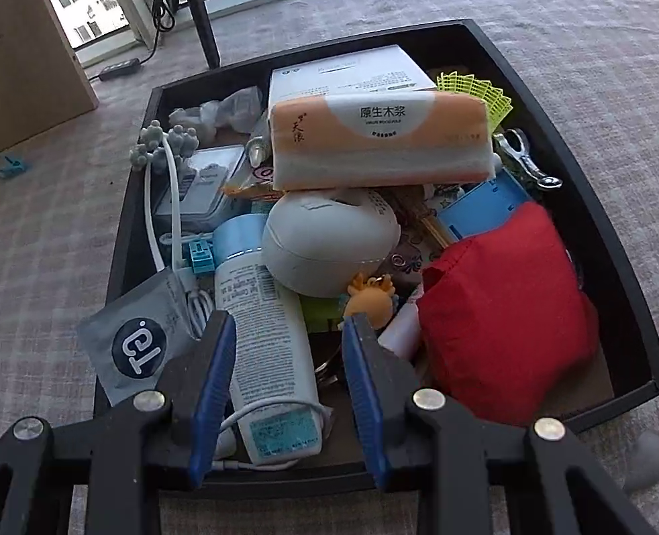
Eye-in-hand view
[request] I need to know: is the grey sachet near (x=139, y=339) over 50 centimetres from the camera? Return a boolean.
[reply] false
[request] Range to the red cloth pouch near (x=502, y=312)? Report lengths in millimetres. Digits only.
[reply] 185
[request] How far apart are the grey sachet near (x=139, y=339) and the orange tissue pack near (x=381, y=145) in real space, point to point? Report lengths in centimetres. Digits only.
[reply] 17.2
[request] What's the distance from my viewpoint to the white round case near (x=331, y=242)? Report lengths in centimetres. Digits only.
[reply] 19.4
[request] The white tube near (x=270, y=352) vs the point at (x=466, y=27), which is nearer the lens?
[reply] white tube near (x=270, y=352)
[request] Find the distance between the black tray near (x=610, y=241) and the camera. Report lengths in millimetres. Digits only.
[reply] 204
